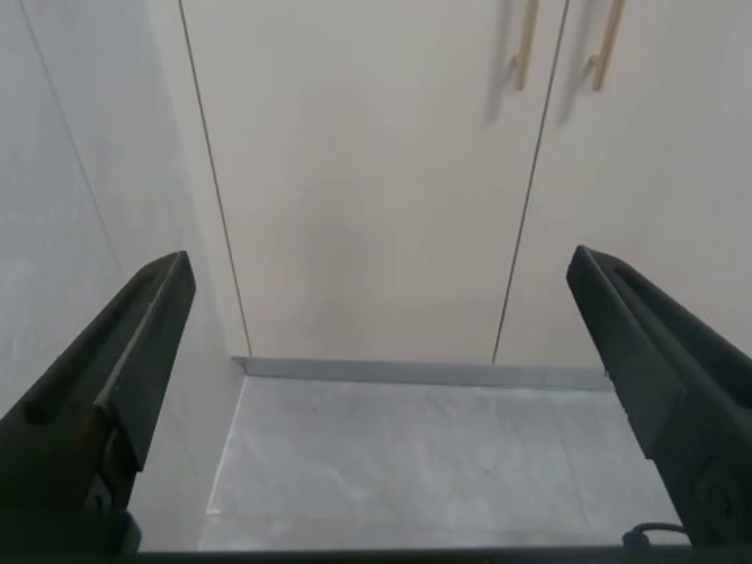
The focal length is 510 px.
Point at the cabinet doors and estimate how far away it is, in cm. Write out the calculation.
Location: (379, 173)
Opposite edges: (218, 180), (528, 180)
Apparent span = 528 - 218 = 310 px
Real span ~ 39.0 cm
Depth = focal length * real span / apparent span = 510 * 39.0 / 310 = 64.2 cm
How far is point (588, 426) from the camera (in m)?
0.91
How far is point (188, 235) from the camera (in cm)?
67.4
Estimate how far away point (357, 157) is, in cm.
62.4
